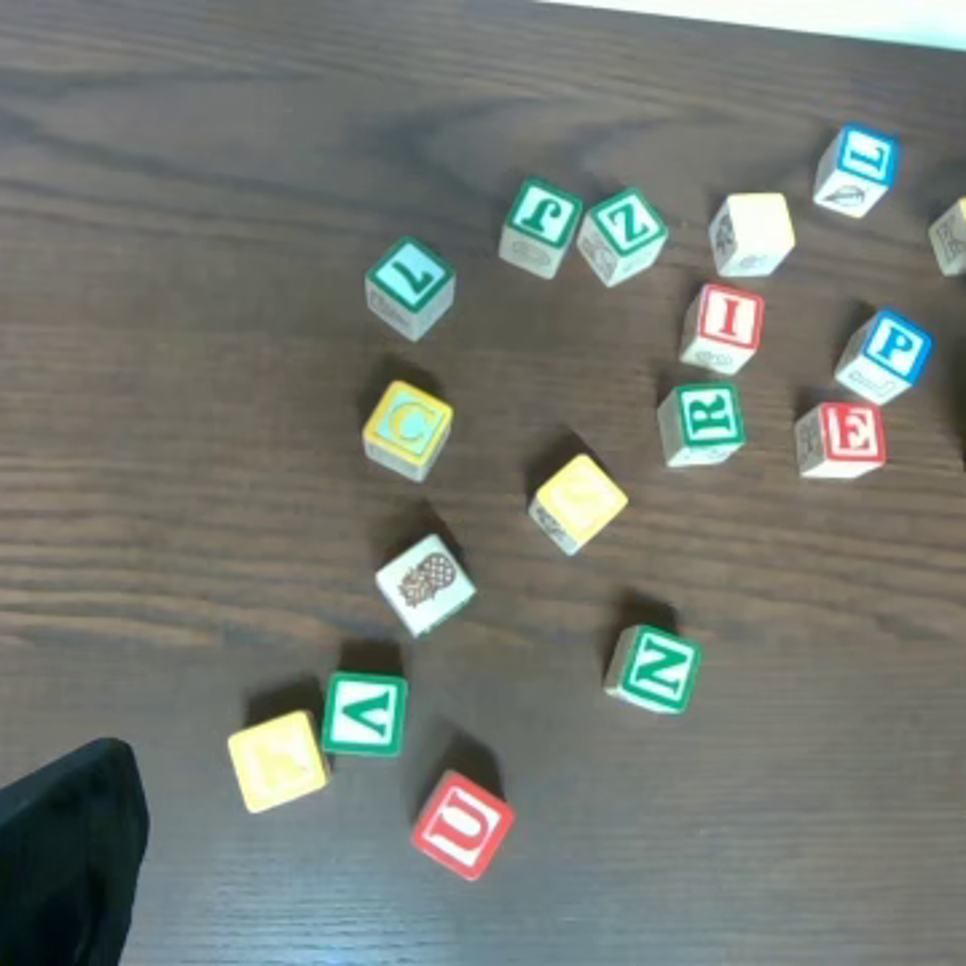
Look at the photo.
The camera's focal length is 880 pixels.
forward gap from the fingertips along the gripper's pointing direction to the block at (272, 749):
18 centimeters
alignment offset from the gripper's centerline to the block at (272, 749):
left by 11 centimeters, then down by 17 centimeters
